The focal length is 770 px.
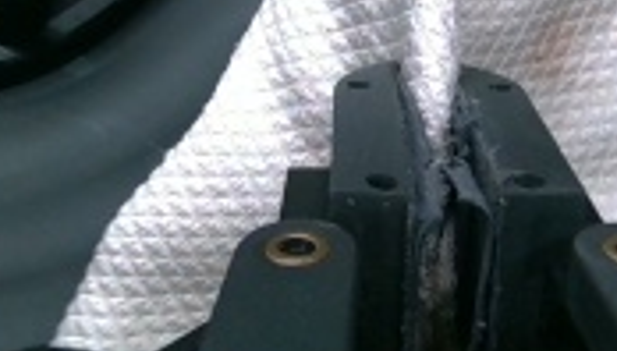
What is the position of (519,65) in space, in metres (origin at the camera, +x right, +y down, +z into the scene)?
(0.039, -0.020, 0.138)

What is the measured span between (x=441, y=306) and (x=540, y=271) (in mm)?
18

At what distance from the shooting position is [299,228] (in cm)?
7.5

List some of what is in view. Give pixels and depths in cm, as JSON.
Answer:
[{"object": "white cloth", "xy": [530, 1], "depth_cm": 13.4}]

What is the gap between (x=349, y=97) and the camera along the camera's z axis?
102 millimetres

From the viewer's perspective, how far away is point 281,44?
5.12 inches

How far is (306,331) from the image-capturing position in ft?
0.205

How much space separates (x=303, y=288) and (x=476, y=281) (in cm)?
2.9

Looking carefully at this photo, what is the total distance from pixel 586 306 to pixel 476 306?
0.019 metres

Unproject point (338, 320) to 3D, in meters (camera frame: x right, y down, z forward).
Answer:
(0.003, 0.012, 0.064)

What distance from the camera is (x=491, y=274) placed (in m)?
0.082

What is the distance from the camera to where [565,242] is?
0.080 m

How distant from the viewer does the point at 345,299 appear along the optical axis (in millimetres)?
66

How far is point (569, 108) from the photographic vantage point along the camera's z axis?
0.456 ft

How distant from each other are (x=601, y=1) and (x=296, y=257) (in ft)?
0.300
